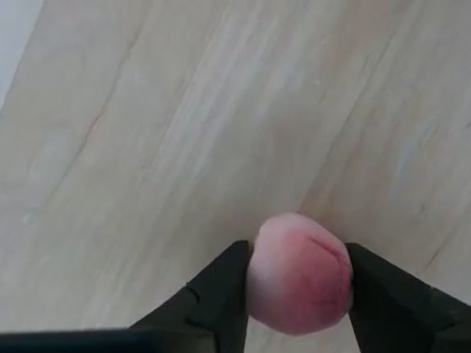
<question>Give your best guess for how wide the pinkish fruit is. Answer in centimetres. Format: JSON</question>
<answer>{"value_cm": 2.7}</answer>
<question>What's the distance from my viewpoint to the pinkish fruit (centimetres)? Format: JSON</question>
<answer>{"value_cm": 8.3}</answer>
